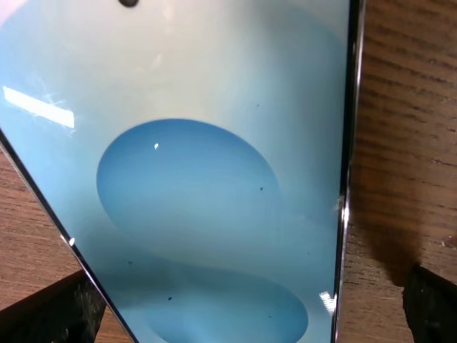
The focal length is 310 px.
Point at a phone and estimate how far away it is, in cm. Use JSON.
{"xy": [168, 108], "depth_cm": 6.1}
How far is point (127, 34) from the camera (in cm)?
5.4
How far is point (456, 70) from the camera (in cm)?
6.1
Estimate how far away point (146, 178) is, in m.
0.069
